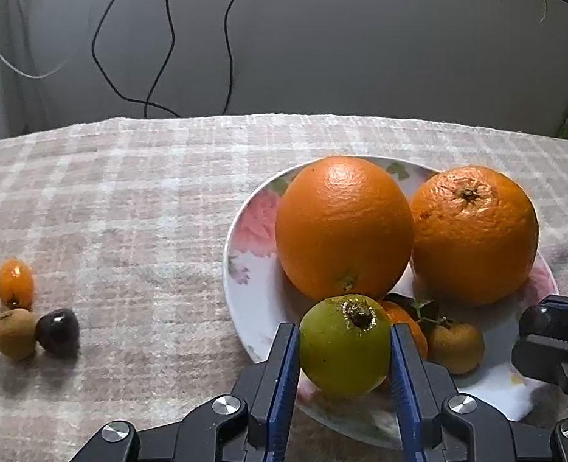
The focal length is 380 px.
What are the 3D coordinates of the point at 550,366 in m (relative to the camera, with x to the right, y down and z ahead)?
(0.096, 0.050, 0.105)

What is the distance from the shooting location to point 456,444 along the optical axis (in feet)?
0.21

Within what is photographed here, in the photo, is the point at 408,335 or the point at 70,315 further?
the point at 70,315

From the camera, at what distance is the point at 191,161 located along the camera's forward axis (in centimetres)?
27.3

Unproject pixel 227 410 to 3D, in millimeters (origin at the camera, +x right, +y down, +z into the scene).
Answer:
(-14, 41, 78)

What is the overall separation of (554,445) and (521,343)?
0.228ft

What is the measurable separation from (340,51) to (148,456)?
615 mm

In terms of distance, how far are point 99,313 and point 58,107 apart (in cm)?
51.8

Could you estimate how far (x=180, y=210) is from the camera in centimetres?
23.6

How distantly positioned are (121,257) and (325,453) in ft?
0.50

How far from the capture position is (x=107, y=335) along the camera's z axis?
0.17 m

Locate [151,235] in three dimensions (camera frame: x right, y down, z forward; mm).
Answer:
(-81, 3, 219)

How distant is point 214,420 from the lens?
0.246 ft

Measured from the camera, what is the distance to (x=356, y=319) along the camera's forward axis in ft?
0.36

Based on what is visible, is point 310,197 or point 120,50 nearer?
point 310,197

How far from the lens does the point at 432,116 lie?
68.5cm

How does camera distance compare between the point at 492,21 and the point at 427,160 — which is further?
the point at 492,21

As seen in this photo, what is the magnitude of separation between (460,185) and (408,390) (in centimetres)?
12.2

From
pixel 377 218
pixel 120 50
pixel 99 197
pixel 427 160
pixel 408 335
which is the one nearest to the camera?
pixel 408 335

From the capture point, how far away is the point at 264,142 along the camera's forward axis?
0.978 feet

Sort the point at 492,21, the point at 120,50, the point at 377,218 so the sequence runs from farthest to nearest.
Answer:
the point at 492,21 → the point at 120,50 → the point at 377,218

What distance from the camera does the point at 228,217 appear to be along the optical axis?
0.771 feet

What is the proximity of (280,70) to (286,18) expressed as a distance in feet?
0.30
